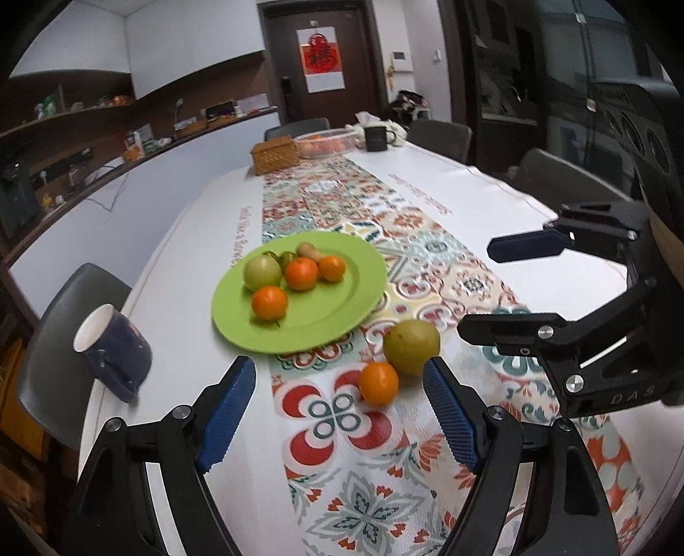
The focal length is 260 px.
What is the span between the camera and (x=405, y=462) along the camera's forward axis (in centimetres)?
16.0

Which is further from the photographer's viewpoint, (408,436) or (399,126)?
(399,126)

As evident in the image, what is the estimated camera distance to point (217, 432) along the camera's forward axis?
7.4 centimetres

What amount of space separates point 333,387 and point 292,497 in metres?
0.103

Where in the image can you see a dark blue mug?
[115, 355]

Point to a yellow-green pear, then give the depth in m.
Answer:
(411,346), 0.195 m

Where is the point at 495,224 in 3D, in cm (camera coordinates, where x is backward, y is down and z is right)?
(-38.5, -11.4, 26.9)

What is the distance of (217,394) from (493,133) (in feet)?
7.693

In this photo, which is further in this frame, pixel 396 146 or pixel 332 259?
pixel 396 146

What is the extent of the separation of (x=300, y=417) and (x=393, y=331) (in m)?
0.106

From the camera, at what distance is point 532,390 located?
0.175 meters

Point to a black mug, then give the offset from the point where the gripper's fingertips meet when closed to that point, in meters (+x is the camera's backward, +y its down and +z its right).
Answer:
[376,137], offset (-0.683, -0.576, 0.132)

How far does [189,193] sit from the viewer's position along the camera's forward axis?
5.546 feet

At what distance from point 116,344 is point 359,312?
0.270 m

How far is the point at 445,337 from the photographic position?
24.0 cm

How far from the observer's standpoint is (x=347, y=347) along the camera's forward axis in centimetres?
25.0

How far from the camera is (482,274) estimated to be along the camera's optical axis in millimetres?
298

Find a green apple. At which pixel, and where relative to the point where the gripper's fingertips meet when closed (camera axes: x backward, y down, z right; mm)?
[262,272], offset (-171, -56, -91)

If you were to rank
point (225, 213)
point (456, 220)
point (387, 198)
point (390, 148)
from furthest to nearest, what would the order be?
point (390, 148) → point (225, 213) → point (387, 198) → point (456, 220)

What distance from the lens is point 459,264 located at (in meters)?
0.319

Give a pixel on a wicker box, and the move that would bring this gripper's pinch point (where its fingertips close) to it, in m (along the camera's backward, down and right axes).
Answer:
(275, 154), offset (-0.663, -0.501, -0.217)

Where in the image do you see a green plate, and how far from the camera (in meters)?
(333, 316), 0.266 meters

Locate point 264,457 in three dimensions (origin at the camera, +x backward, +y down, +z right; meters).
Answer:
(-0.175, 0.135, -0.060)
